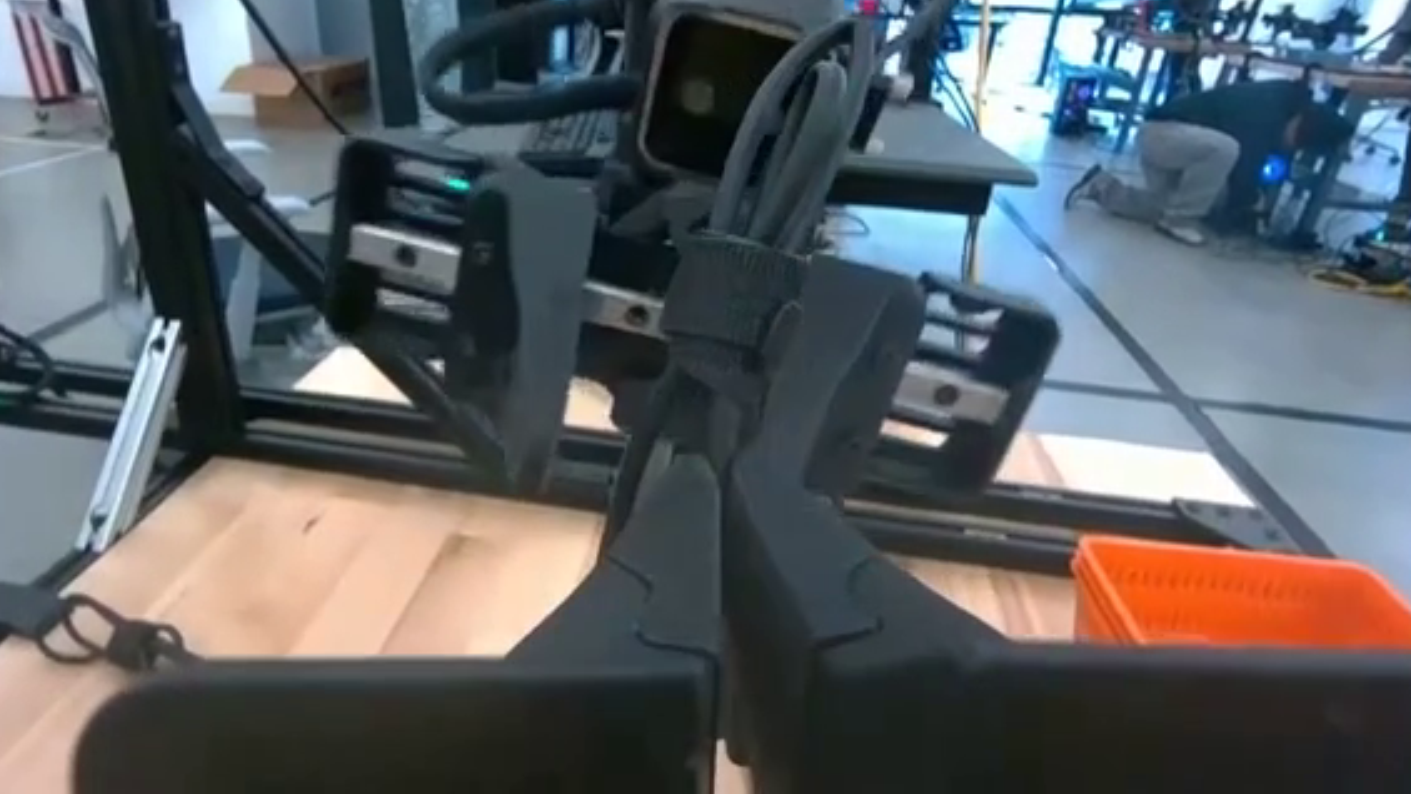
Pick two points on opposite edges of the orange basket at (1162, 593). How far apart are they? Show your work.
Physical size ≈ 15.6 cm
Opposite edges: (1077, 589), (1401, 597)
Size in the image = √((1401 - 1077)² + (597 - 589)²) = 324 px
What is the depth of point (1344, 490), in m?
2.173
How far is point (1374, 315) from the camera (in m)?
3.294
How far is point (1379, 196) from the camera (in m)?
3.909
